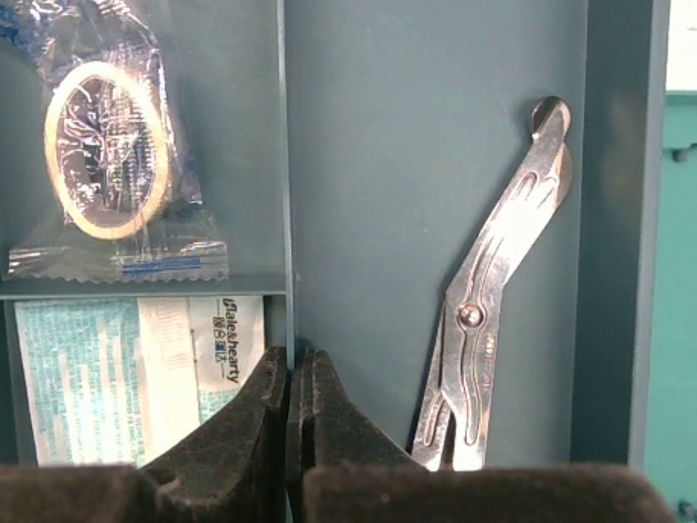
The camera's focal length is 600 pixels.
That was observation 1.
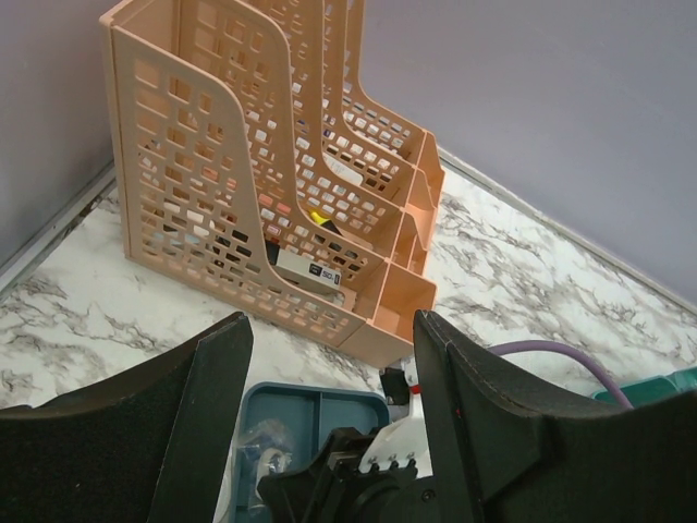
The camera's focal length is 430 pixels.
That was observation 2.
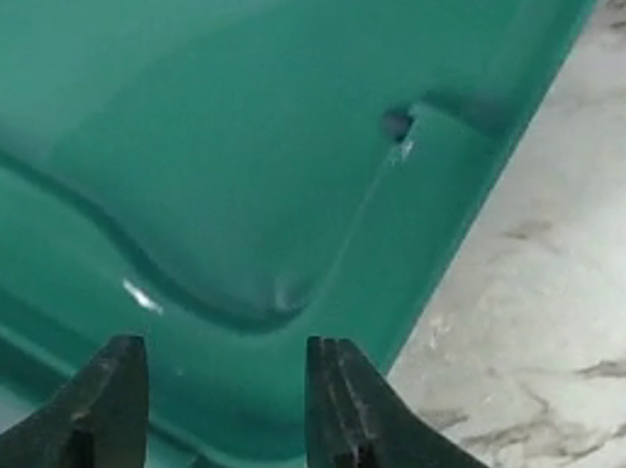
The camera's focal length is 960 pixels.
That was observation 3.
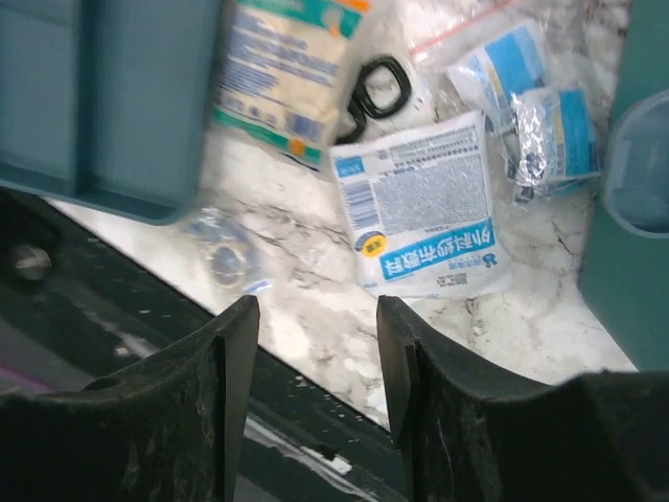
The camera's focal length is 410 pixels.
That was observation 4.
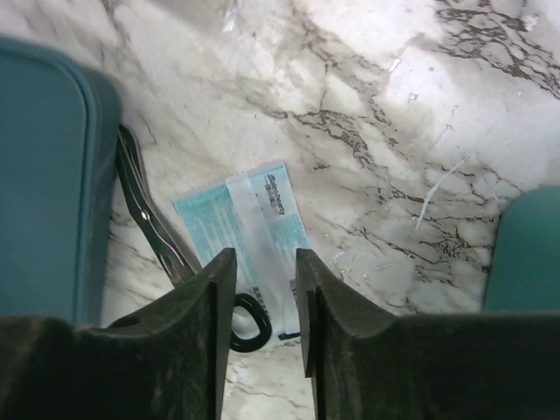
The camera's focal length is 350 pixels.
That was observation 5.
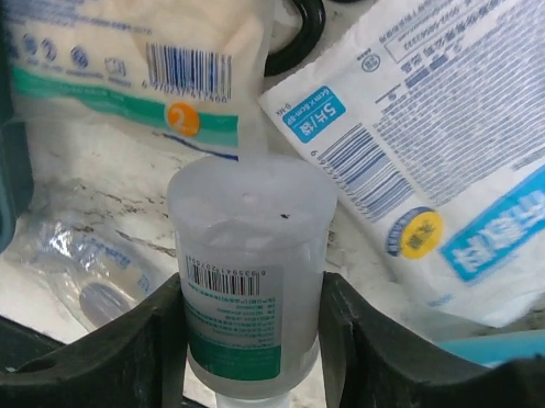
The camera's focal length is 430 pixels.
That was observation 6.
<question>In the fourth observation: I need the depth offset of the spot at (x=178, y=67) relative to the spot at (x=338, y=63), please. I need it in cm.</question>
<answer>4.0 centimetres</answer>
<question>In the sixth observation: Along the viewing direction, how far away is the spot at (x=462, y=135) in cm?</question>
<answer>12.1 centimetres</answer>
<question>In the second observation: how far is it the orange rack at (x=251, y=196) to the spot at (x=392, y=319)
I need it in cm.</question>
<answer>27.9 centimetres</answer>
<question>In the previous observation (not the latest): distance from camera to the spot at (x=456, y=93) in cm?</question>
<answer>15.8 centimetres</answer>
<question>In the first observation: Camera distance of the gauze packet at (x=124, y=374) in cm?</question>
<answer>14.3 centimetres</answer>
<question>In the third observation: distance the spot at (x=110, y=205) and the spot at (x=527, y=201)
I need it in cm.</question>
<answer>13.1 centimetres</answer>
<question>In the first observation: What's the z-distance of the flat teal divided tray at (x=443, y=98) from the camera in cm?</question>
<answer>14.5 centimetres</answer>
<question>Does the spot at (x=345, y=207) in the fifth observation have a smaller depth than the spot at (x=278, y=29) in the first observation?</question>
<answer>Nope</answer>
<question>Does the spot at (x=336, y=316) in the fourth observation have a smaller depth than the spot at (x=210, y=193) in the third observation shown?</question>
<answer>Nope</answer>
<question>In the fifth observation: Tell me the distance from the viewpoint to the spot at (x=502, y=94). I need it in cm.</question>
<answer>15.7 centimetres</answer>
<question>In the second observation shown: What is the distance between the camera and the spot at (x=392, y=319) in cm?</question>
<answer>53.9 centimetres</answer>
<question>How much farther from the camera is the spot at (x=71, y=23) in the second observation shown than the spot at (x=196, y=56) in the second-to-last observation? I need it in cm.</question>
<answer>19.3 centimetres</answer>
